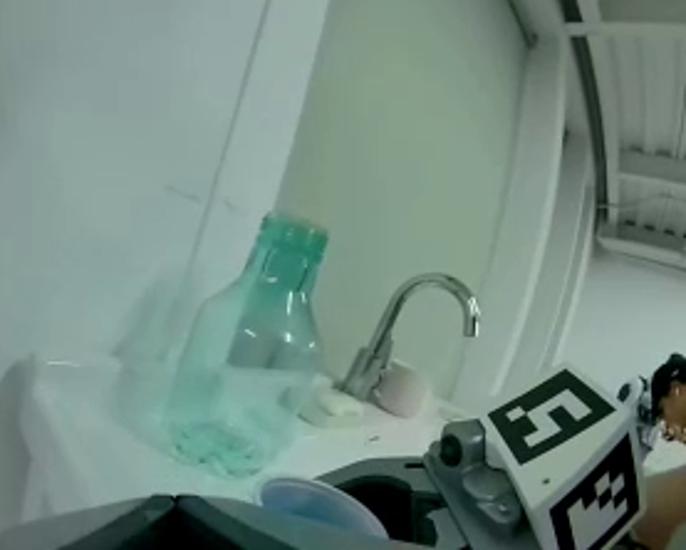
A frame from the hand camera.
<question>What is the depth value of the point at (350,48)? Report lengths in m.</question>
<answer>0.813 m</answer>
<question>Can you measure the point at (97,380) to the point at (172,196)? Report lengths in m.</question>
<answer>0.207 m</answer>
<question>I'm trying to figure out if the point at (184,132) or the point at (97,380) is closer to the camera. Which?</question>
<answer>The point at (97,380)</answer>
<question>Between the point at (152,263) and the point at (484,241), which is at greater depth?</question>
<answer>The point at (484,241)</answer>
